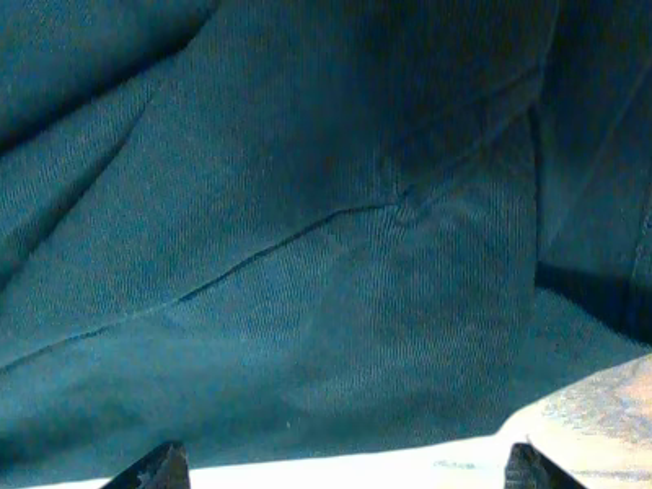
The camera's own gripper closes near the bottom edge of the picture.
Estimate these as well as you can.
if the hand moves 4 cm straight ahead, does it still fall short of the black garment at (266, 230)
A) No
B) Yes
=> B) Yes
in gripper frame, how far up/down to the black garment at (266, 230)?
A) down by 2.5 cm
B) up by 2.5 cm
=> B) up by 2.5 cm
